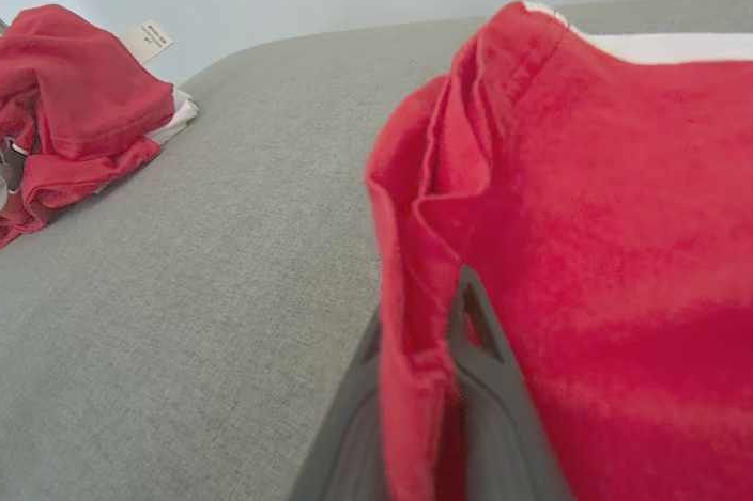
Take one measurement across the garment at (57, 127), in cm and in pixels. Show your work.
Actual span ≈ 11.5 cm
Edge pixels: (3, 35), (94, 191)
Span in the image = √((94 − 3)² + (191 − 35)²) = 181 px
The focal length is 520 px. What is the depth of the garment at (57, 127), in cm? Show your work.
Depth = focal length × actual span ÷ span in the image = 520 × 11.5 ÷ 181 = 33.0 cm
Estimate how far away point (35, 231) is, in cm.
39.0
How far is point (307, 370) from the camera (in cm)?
18.4
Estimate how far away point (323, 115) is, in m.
0.314
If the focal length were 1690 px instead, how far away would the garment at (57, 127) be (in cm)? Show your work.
Depth = focal length × actual span ÷ span in the image = 1690 × 11.5 ÷ 181 = 107.4 cm
